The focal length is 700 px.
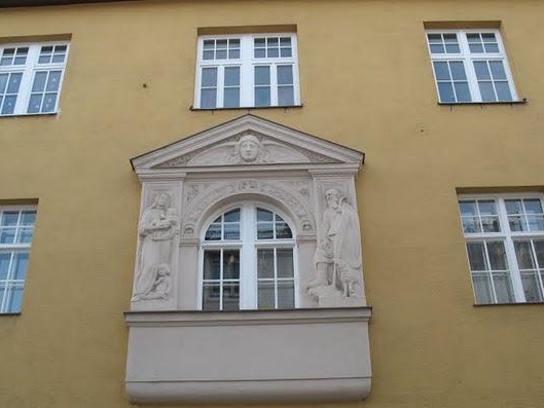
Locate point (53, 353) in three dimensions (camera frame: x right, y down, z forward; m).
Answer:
(-2.76, 1.89, 8.82)

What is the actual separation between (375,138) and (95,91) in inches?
178

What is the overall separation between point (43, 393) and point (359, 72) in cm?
672

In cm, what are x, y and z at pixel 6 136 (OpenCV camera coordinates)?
(-410, -105, 1076)

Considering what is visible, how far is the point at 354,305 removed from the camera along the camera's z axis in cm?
884

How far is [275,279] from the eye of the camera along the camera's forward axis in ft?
30.8

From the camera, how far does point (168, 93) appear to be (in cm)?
1117

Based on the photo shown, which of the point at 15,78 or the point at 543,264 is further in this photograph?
the point at 15,78

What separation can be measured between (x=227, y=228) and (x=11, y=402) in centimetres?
357

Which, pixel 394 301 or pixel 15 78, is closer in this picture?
pixel 394 301

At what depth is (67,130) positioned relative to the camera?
10769 millimetres

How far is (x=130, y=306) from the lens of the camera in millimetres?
8996

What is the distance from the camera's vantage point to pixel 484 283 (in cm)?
950

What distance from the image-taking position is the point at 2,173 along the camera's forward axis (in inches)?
408

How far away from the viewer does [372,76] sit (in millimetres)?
11280

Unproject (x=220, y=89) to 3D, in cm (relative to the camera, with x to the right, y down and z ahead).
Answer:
(-83, -185, 1139)

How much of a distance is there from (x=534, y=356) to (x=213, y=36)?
7.16 metres

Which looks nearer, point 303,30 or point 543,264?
point 543,264

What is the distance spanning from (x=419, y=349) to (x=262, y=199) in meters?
2.98

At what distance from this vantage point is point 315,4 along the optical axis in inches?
481

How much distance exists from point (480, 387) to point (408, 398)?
877 mm
